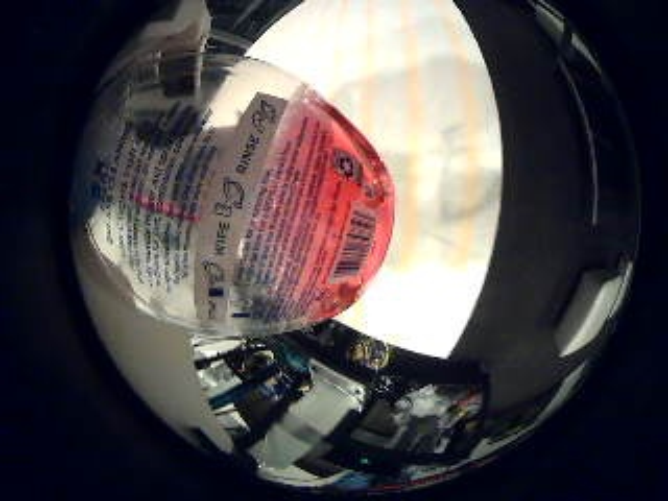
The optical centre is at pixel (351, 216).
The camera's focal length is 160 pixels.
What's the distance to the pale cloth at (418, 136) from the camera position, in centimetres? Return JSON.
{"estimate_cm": 17.5}
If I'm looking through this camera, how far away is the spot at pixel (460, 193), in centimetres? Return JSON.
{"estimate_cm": 15.9}
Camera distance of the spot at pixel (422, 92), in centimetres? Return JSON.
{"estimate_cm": 16.5}
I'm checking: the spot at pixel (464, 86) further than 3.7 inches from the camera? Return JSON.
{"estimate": true}
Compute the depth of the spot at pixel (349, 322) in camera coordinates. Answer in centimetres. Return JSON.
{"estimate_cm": 25.2}
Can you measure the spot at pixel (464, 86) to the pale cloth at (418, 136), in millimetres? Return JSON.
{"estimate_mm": 93}
